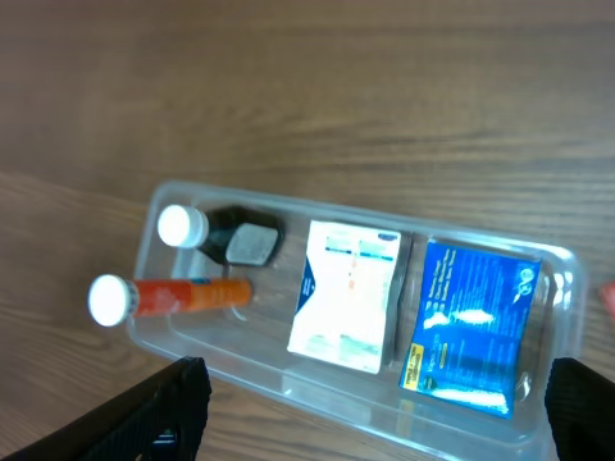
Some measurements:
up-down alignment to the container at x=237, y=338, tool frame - down by 19.5 centimetres
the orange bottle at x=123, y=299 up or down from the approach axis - down
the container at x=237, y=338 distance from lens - 40.5 centimetres
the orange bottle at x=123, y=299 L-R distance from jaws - left by 16.7 centimetres
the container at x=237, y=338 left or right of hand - left
